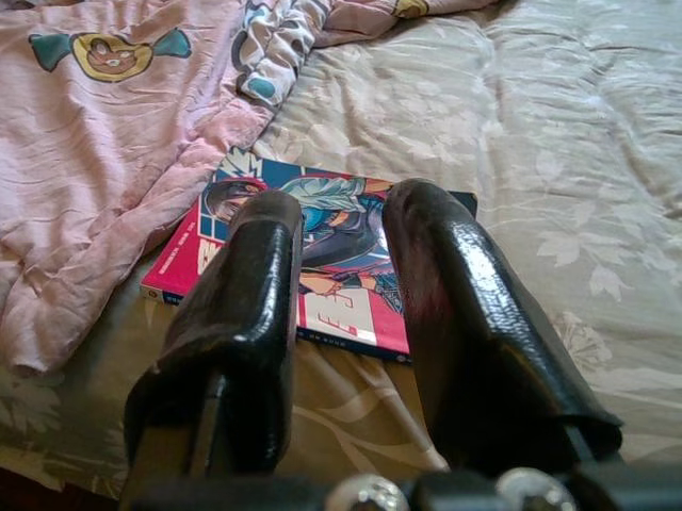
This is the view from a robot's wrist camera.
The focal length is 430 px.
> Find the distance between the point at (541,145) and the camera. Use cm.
Approx. 42.0 cm.
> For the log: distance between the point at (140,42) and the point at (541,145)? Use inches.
Approx. 16.6 in.
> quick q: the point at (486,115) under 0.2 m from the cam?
No.
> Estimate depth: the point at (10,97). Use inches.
Approx. 14.7 in.
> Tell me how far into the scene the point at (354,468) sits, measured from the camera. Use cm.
Approx. 24.3 cm.
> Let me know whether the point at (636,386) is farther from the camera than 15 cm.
Yes.
